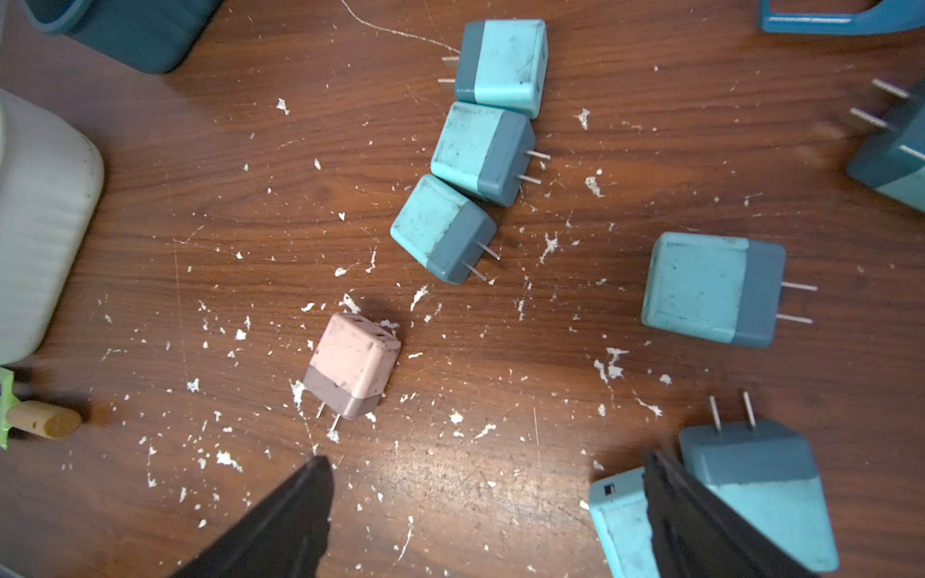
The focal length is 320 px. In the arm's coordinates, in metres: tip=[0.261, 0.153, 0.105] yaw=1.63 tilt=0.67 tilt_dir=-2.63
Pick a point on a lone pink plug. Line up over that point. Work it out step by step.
Lone pink plug: at (353, 367)
Going straight down, the gripper lands at: (528, 410)
Gap right in the image ≈ -0.094 m
Gap up in the image ≈ 0.021 m
Image right, in the arm's axes = (cos(yaw), sin(yaw)) = (cos(1.63), sin(1.63)) = (-0.059, 0.998)
Image up, in the arm's axes = (-sin(yaw), cos(yaw)) = (-0.998, -0.059)
Move = gap right × image right + gap up × image up = -0.094 × (-0.059, 0.998) + 0.021 × (-0.998, -0.059) = (-0.015, -0.095) m
Goal = tip + move = (0.261, 0.153) + (-0.015, -0.095) = (0.246, 0.058) m
Distance to move = √((-0.015)² + (-0.095)²) = 0.096 m
Lined up before moving (within 0.02 m)? 0.096 ≥ 0.02, so no
